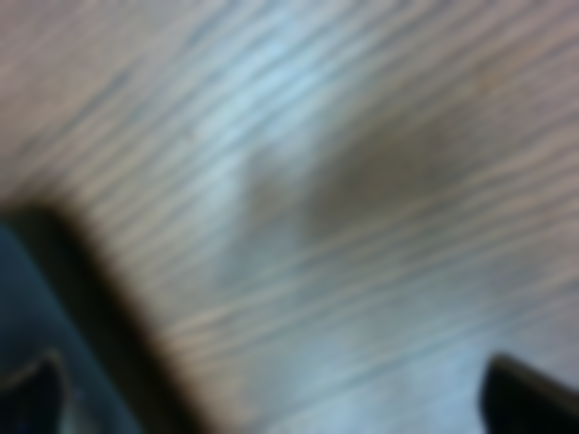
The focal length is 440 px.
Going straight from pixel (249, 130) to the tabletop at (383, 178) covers 6.6 centimeters.
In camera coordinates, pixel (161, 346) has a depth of 23.6 centimeters.
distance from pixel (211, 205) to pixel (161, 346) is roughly 8.6 centimeters
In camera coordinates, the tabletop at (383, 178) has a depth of 20.3 centimeters.
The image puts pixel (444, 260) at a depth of 21.0 centimeters.
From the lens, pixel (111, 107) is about 20.6 centimeters away.
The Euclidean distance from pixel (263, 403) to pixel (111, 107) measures 17.5 centimeters.
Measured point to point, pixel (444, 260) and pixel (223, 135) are 12.0 centimeters apart.
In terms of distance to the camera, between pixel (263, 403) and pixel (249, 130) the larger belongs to pixel (263, 403).
